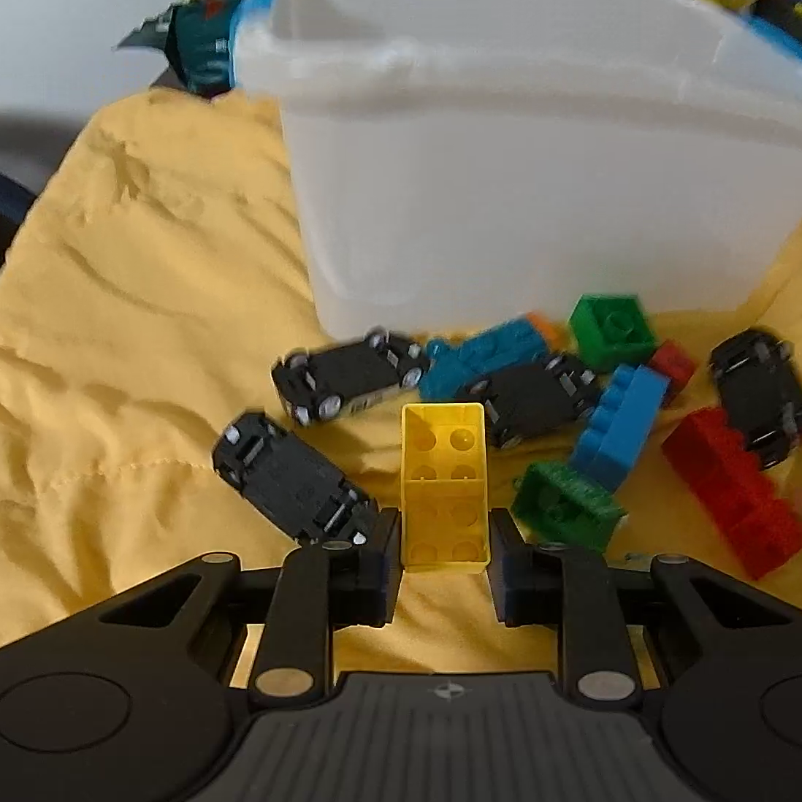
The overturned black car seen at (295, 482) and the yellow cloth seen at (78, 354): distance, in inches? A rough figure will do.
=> 5 in
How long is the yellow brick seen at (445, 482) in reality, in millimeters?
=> 48 mm
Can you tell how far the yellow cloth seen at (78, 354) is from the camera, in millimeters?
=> 219 mm
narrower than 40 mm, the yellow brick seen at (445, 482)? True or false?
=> True
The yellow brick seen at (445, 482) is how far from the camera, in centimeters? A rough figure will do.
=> 15 cm
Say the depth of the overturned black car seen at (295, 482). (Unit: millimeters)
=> 186 mm
